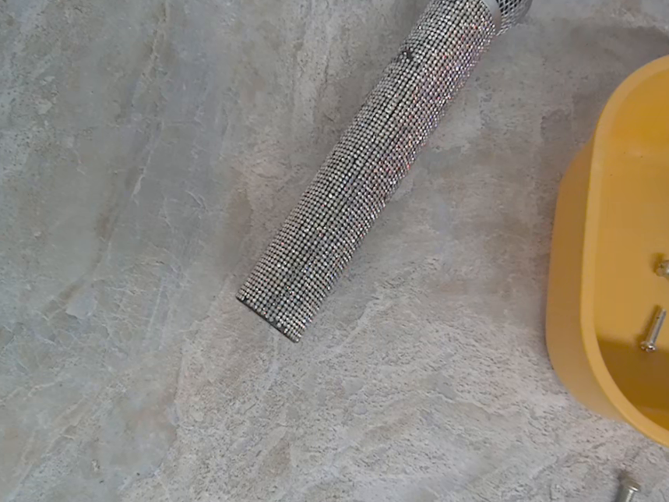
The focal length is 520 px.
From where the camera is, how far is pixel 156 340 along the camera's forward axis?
27.0cm

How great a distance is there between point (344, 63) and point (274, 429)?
0.19 metres

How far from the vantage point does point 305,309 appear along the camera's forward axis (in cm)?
24.6

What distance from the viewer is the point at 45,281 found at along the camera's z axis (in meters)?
0.28

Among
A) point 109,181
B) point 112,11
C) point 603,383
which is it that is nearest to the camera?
point 603,383

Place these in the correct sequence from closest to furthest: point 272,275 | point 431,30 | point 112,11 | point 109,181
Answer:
point 272,275, point 431,30, point 109,181, point 112,11

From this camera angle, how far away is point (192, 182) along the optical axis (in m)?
0.29

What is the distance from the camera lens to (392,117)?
0.26m

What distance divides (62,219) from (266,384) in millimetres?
139

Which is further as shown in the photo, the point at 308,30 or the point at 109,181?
the point at 308,30

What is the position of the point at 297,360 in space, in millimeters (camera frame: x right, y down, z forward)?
(-20, 55, 270)

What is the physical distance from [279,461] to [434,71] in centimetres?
19.6

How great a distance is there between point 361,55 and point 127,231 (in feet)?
0.53

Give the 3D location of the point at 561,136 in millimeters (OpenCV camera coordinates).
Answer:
(126, -59, 301)

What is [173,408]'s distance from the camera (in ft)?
0.86

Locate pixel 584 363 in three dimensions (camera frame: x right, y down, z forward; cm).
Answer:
(10.3, 4.5, 21.7)

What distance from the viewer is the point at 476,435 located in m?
0.26

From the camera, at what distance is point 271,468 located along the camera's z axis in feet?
0.85

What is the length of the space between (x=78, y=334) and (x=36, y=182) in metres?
0.08

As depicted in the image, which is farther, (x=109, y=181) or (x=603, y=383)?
(x=109, y=181)

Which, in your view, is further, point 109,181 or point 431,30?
point 109,181

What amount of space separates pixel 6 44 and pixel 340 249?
0.738 ft

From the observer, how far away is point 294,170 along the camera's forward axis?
0.29 m
